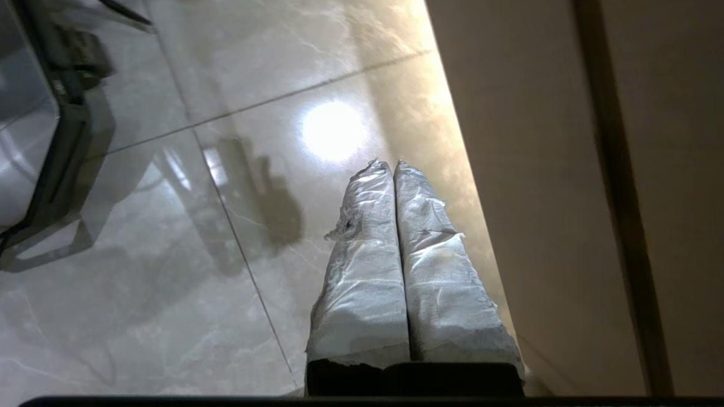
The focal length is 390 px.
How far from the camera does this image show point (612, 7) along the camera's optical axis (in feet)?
0.825

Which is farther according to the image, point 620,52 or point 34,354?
point 34,354

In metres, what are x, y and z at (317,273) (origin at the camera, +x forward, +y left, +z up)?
(0.733, 0.083, -0.131)

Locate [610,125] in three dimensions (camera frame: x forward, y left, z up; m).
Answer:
(0.285, -0.181, 0.057)

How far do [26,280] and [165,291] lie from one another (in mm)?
219

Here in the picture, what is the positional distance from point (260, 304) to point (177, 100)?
15.04 inches

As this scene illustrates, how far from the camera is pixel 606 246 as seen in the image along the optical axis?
335 millimetres

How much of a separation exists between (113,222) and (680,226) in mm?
745

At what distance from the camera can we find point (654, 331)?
31.4cm

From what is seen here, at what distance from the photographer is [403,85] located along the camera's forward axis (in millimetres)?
712

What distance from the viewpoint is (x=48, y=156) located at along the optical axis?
43.6 cm

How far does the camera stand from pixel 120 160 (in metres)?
0.644

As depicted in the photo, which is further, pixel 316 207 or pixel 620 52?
pixel 316 207

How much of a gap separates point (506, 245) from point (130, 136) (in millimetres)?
609

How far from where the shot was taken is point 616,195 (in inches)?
11.92

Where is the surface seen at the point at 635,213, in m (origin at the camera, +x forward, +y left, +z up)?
(0.292, -0.204, -0.008)

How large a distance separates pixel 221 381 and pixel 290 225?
320mm

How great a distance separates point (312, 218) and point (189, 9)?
0.403 meters

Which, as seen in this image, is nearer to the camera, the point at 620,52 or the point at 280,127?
the point at 620,52

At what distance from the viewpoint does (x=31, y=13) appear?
1.336 feet

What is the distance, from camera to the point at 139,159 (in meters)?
0.649
